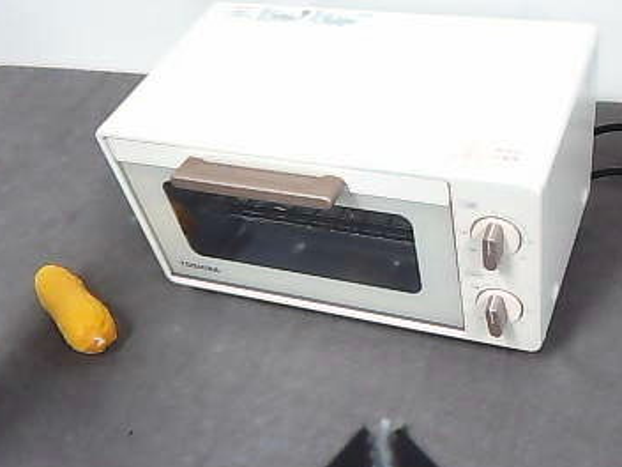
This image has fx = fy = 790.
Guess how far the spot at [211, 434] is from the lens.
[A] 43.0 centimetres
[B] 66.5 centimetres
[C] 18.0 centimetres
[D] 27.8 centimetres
[B]
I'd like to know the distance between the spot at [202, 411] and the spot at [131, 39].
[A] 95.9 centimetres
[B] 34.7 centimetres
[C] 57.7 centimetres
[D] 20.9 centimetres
[C]
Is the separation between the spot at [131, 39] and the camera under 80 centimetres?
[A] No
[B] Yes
[A]
